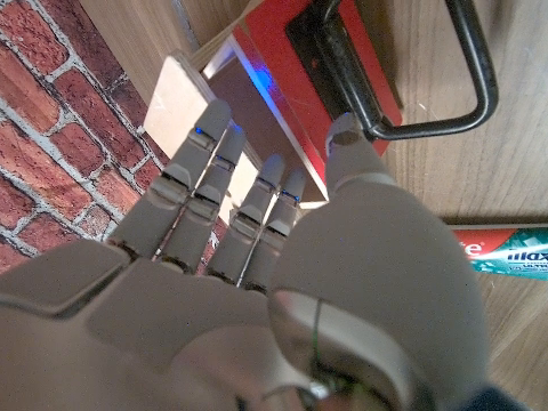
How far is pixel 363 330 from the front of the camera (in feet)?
0.15

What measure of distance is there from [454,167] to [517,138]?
0.04m

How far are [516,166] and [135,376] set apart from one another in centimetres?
24.6

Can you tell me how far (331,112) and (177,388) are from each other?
0.471 feet

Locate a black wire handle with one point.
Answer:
(481, 78)

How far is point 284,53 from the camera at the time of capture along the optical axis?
0.438 feet

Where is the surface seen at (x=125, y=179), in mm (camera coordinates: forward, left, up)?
(517, 321, 51)

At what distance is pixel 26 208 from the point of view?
15.84 inches

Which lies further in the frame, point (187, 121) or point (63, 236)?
point (63, 236)

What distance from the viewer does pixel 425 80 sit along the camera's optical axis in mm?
187

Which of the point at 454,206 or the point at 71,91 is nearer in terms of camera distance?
the point at 454,206

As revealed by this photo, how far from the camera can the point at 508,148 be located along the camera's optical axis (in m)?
0.19

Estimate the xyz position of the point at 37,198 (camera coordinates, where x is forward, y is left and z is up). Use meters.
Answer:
(0.411, 0.422, 0.012)

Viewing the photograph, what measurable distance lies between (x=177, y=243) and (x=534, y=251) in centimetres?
25.3

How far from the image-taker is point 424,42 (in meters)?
0.17

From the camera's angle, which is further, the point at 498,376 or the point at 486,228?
the point at 498,376

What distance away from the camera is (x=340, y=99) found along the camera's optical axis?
15.4cm

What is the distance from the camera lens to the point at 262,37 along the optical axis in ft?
0.42
